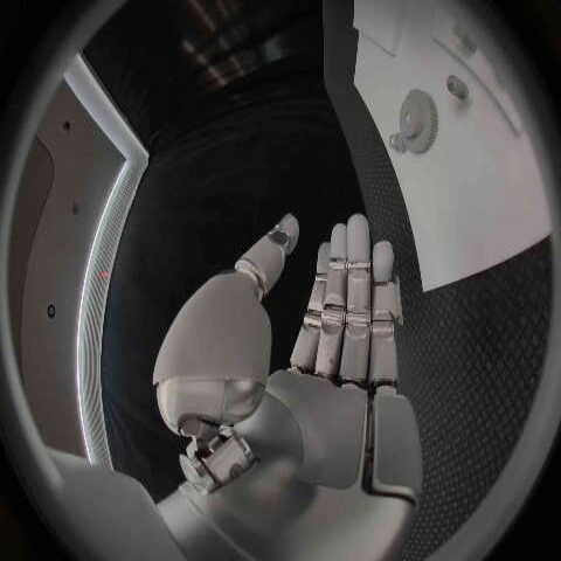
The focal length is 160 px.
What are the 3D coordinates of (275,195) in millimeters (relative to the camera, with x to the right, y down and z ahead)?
(-35, -335, 743)

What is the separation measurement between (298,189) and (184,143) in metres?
1.16

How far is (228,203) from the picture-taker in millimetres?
791

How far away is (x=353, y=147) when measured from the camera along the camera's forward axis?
0.32 metres

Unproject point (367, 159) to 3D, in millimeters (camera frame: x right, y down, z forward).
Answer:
(174, -198, 262)

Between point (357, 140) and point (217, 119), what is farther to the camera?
point (217, 119)

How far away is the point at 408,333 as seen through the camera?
0.18 m

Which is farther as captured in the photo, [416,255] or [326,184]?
[326,184]

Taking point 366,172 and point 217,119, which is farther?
point 217,119

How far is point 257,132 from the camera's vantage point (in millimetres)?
861

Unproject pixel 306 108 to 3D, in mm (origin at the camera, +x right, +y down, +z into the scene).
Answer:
(164, -930, 825)

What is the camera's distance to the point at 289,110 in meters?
0.85

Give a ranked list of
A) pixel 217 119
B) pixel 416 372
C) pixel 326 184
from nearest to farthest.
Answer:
pixel 416 372, pixel 326 184, pixel 217 119

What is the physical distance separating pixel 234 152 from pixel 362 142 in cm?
88.2

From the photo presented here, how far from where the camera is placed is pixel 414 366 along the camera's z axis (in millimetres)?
164

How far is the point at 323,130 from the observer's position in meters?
0.76

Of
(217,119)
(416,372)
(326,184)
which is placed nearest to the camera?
(416,372)

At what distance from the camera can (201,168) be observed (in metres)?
0.91

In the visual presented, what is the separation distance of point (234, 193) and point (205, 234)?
0.780ft

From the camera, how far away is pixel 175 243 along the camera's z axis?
81.2 cm

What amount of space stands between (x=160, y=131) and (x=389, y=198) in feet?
7.13

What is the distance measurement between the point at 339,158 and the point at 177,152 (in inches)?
51.60

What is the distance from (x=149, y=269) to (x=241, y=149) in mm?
863
